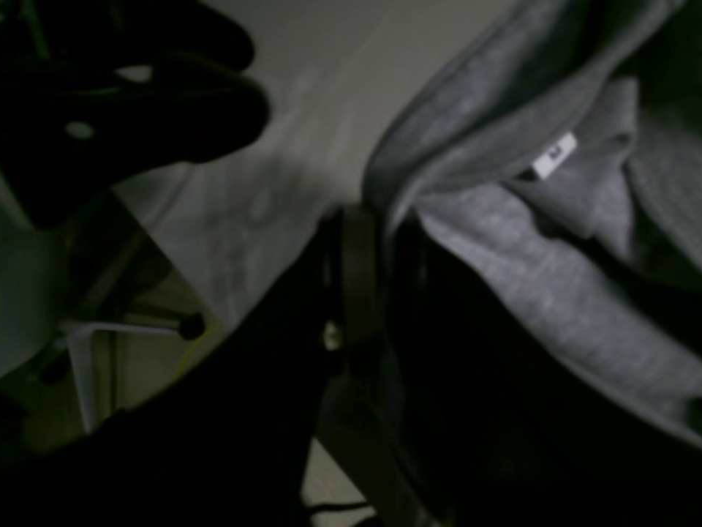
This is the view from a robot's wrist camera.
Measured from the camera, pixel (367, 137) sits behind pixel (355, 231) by 17.0 cm.
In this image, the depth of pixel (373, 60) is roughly 28.5 cm.
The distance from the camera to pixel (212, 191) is 31.0 cm.
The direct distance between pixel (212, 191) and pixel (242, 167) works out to 3.0 cm.
